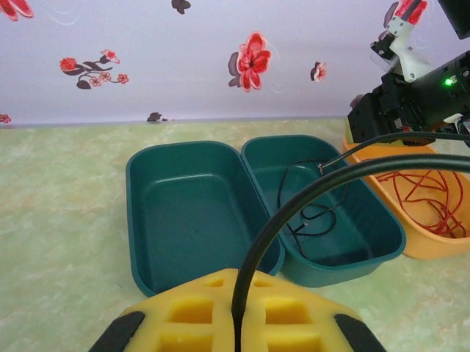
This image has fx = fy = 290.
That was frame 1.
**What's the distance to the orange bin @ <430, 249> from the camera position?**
375 mm.

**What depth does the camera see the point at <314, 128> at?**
635 mm.

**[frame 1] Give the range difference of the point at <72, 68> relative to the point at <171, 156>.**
82 mm.

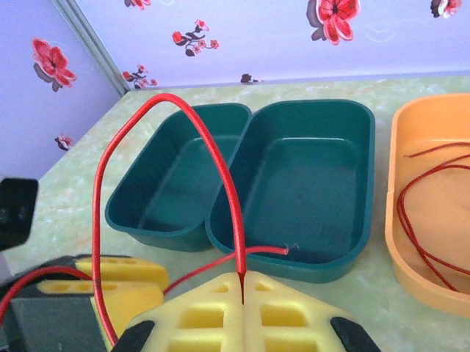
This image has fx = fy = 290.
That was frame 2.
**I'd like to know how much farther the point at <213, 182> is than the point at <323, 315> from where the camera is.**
375 mm.

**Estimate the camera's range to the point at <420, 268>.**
272 mm.

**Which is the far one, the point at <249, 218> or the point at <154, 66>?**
The point at <154, 66>.

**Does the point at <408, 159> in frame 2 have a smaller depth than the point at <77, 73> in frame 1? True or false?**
True.

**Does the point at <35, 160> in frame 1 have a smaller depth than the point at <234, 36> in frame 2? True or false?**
True.

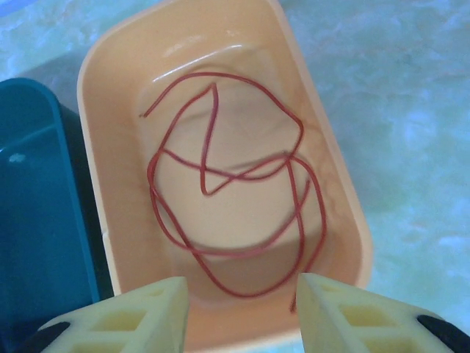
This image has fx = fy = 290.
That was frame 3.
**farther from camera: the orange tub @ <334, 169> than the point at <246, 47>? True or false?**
False.

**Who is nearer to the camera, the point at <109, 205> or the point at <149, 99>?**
The point at <109, 205>.

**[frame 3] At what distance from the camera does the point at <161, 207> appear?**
253 mm.

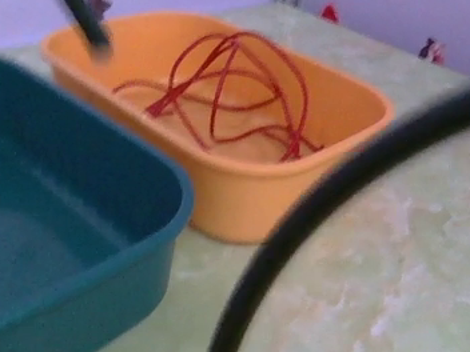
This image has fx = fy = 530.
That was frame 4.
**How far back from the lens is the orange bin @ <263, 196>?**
289 mm.

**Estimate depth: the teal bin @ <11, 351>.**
186 mm.

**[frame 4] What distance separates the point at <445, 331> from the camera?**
276 mm.

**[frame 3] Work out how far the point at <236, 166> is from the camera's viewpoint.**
245 mm.

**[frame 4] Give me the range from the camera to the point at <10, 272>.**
275 mm.

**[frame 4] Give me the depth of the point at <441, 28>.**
677 mm.

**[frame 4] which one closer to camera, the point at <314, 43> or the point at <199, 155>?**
The point at <199, 155>.

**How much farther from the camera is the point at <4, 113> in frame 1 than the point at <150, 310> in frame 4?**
300 mm.

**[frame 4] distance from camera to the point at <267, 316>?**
273 mm.

